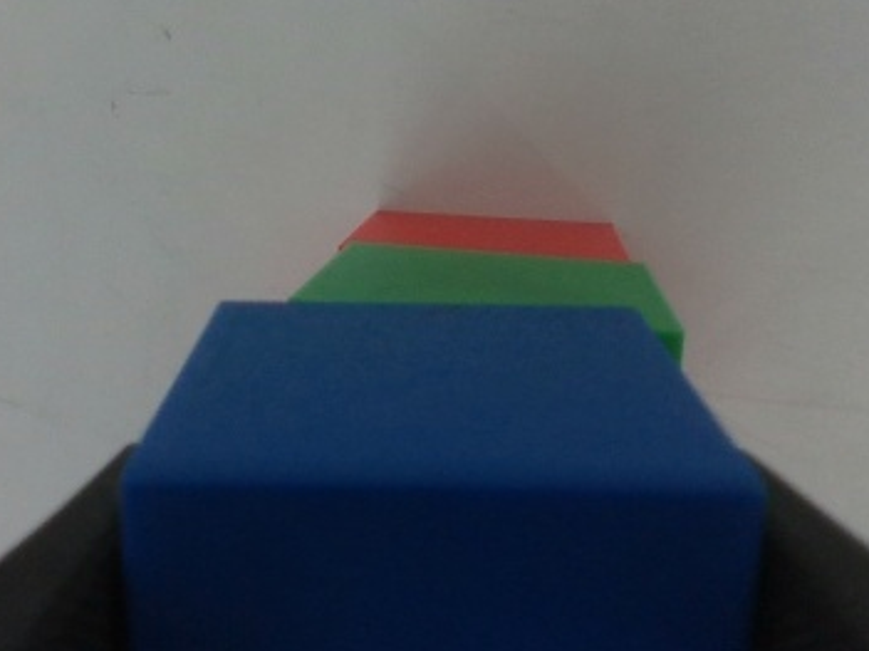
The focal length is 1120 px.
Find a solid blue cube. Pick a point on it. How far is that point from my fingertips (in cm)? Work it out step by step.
Where the fingertips would meet: at (416, 537), depth ≈ 11.9 cm
Solid blue cube: at (444, 491), depth ≈ 9.4 cm
Ahead = object depth - fingertip depth = 9.4 - 11.9 = -2.5 cm
Right of the fingertips ≈ 0.1 cm
Down from the fingertips ≈ -1.1 cm
Straight-line distance = √(ahead² + right² + down²) = √((-2.5)² + 0.1² + (-1.1)²) = 2.7 cm
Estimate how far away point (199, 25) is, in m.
0.24
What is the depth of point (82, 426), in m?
0.25
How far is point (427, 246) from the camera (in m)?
0.21
